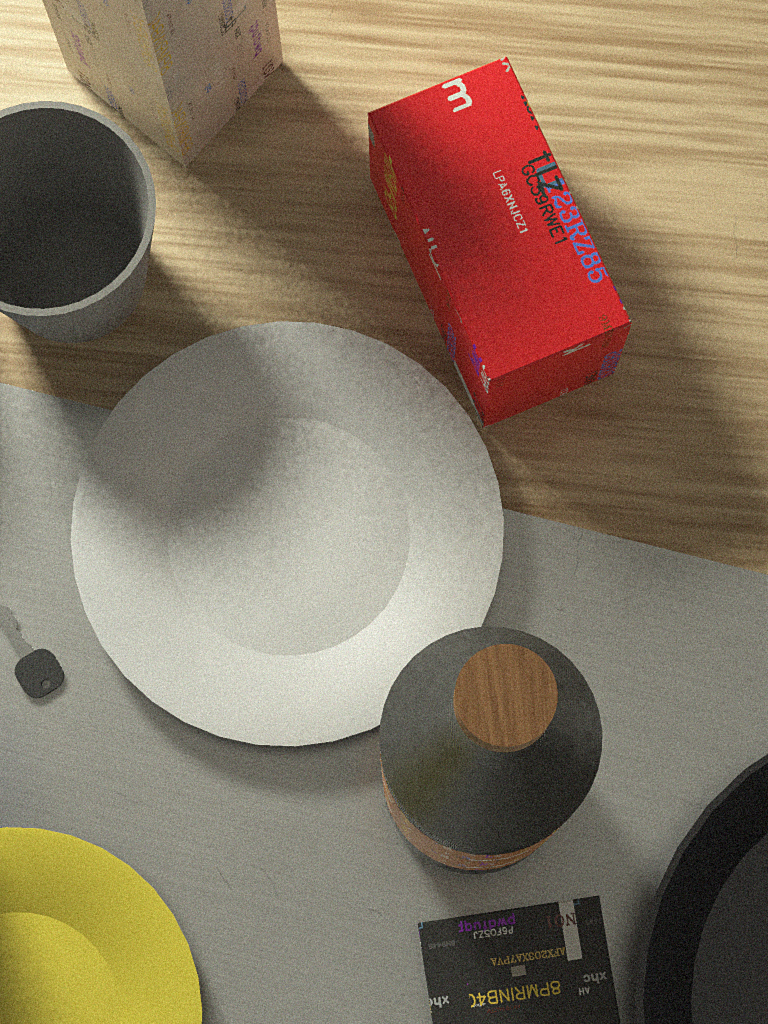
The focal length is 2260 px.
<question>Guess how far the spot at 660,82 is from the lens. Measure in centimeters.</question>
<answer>It's roughly 101.4 centimetres from the lens.</answer>
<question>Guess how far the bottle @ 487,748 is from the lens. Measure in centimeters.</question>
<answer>It's roughly 66.8 centimetres from the lens.</answer>
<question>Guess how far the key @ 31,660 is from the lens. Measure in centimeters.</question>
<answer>It's roughly 96.0 centimetres from the lens.</answer>
